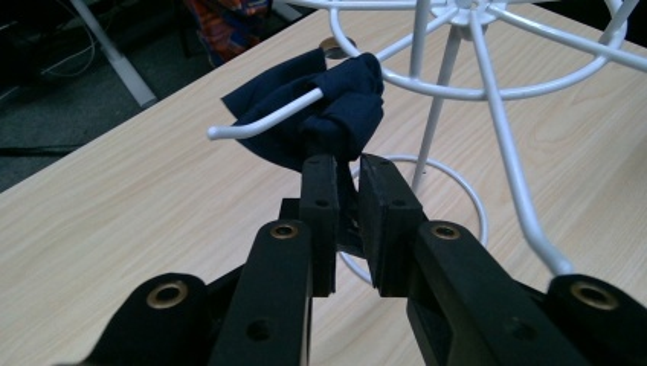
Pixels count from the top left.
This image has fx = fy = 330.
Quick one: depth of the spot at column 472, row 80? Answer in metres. 0.388
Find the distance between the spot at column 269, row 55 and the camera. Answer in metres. 0.432
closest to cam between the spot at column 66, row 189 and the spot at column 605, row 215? spot at column 605, row 215
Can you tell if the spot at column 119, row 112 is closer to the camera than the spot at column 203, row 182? No.
